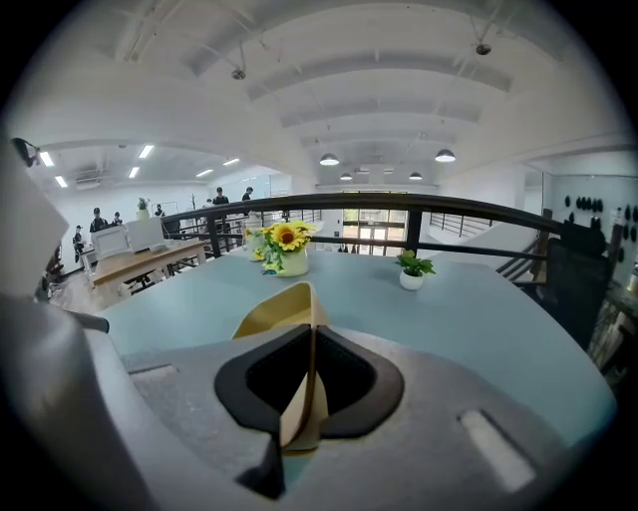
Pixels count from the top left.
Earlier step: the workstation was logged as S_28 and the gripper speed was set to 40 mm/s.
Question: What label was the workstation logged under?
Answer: S_28

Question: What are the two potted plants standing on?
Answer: They are standing on a pale blue-green tabletop.

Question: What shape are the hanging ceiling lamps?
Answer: The hanging lamps are dome-shaped.

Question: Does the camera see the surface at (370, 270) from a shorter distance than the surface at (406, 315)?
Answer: No

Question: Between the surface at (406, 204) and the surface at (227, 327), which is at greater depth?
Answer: The surface at (406, 204)

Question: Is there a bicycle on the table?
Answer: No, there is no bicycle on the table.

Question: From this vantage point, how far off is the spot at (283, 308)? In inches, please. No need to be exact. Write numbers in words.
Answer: Seven inches

